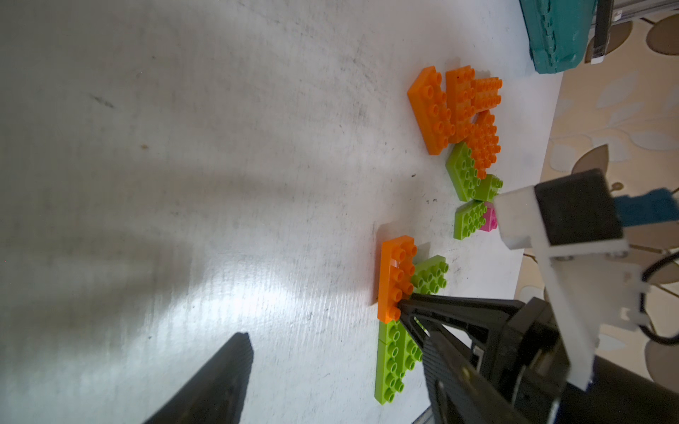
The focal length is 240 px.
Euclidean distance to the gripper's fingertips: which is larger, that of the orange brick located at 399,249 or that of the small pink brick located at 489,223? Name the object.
The small pink brick.

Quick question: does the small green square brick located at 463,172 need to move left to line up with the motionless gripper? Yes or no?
Yes.

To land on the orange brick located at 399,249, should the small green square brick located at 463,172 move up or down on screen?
Down.

